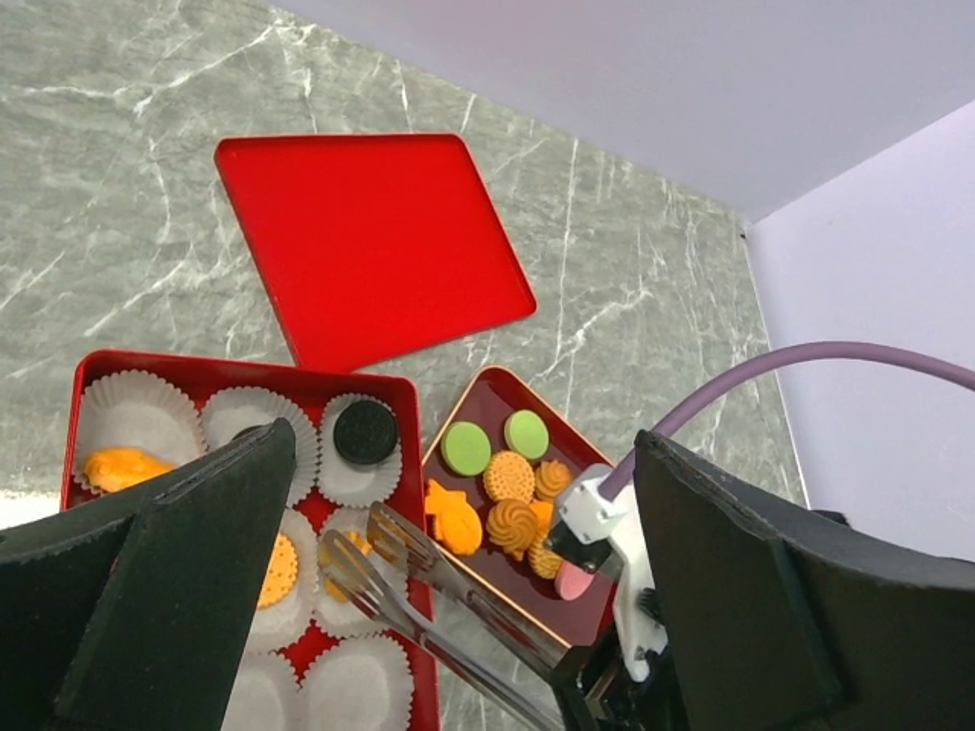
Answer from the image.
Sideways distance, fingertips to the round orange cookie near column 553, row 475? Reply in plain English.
Roughly 6 cm to the right for the round orange cookie near column 553, row 475.
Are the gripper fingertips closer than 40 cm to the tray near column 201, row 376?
Yes.
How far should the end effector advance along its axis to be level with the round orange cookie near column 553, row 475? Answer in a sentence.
That'd be 18 cm.
